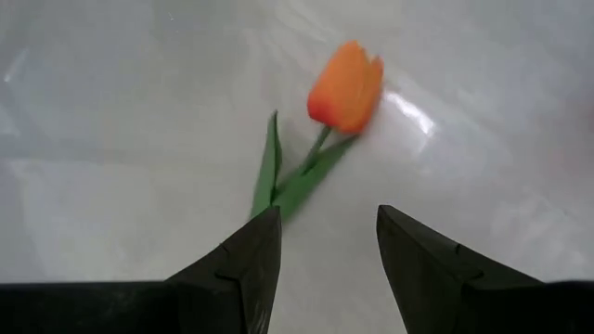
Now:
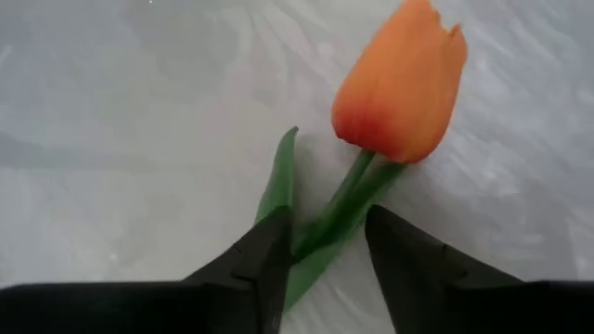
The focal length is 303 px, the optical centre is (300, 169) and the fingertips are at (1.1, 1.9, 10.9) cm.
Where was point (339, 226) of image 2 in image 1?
[311, 166]
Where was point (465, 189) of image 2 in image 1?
[390, 150]
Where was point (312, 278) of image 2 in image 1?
[293, 205]
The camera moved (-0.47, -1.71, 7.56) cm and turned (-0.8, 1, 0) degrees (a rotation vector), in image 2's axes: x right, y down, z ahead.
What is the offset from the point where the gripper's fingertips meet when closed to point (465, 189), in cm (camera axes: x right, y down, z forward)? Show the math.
In image 1: (390, 150)
Lens distortion: small
With the camera's turn undone = (390, 150) rotated by (0.8, -1, 0) degrees = (384, 146)
Parallax in x = 384 - 465 = -81 px
Pixels from centre = 384 - 300 = 84 px
Depth = (focal length * move right - pixels from centre * move ahead) / parallax = (303 * (-0.47) - 84 * 7.56) / (-81) = (-142.41 - 635.04) / (-81) = -777.45 / (-81) = 9.6 cm
Right of the camera = (x - centre x) * depth / focal length = (465 - 300) * 9.6 / 303 = 5.2 cm
Down from the camera = (y - centre y) * depth / focal length = (189 - 169) * 9.6 / 303 = 0.6 cm
From the fingertips = (right, down, depth) - fingertips = (5.2, 0.6, 9.6) - (1.1, 1.9, 10.9) = (4.1, -1.3, -1.3) cm
Is that point where the fingertips would close? maybe
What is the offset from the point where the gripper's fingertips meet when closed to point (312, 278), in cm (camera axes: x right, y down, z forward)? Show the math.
In image 1: (293, 205)
Lens distortion: small
With the camera's turn undone = (293, 205) rotated by (0.8, -1, 0) degrees = (288, 201)
Parallax in y = 201 - 278 = -77 px
Pixels from centre = 201 - 169 = 32 px
Depth = (focal length * move down - pixels from centre * move ahead) / parallax = (303 * (-1.71) - 32 * 7.56) / (-77) = (-518.13 - 241.92) / (-77) = -760.05 / (-77) = 9.9 cm
Right of the camera = (x - centre x) * depth / focal length = (312 - 300) * 9.9 / 303 = 0.4 cm
Down from the camera = (y - centre y) * depth / focal length = (278 - 169) * 9.9 / 303 = 3.6 cm
From the fingertips = (right, down, depth) - fingertips = (0.4, 3.6, 9.9) - (1.1, 1.9, 10.9) = (-0.7, 1.7, -1.0) cm
Is that point where the fingertips would close? maybe
